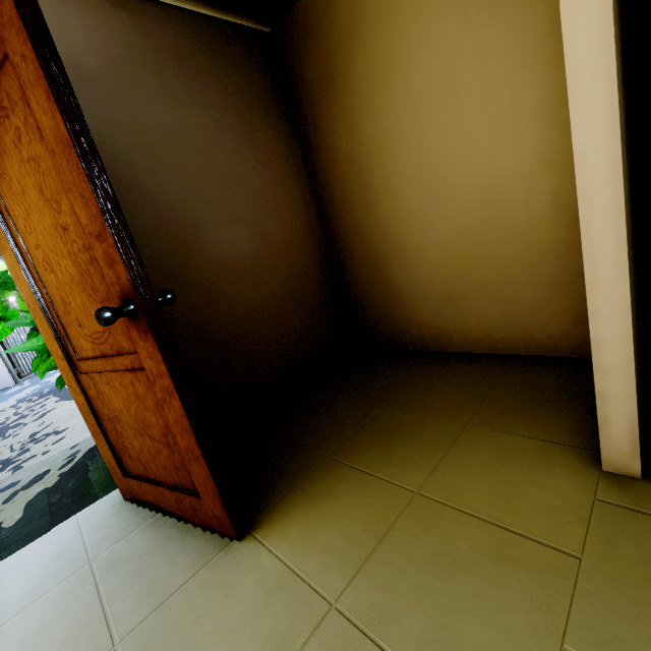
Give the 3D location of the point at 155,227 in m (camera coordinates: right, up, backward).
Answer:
(-1.06, 0.61, -2.02)

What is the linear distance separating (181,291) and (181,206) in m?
0.55

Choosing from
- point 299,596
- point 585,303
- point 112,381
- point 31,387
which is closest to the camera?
point 299,596

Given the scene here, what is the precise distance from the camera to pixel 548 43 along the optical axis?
1.56 meters

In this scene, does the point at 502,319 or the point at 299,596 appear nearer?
the point at 299,596

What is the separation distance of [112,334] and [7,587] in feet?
4.04

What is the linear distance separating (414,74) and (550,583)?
251 centimetres

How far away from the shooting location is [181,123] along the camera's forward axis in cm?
214

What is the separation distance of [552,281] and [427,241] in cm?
81

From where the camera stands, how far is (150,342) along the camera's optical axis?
1.14 m

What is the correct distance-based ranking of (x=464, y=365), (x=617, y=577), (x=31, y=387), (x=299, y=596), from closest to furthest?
(x=617, y=577)
(x=299, y=596)
(x=464, y=365)
(x=31, y=387)

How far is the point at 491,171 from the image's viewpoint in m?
1.91

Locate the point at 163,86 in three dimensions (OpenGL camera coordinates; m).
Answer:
(-1.03, 1.52, -2.07)

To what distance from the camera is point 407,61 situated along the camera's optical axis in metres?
2.01

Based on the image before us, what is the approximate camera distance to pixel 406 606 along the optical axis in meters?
0.92

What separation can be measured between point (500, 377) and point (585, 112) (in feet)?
4.71

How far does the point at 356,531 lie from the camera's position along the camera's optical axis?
3.96 ft

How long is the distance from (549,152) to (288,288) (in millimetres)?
1889

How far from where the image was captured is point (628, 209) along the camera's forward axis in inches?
37.7

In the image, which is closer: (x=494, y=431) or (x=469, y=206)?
(x=494, y=431)

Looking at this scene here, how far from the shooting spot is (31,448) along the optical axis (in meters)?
4.08

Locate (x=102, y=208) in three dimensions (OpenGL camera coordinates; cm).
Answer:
(-70, 37, -102)
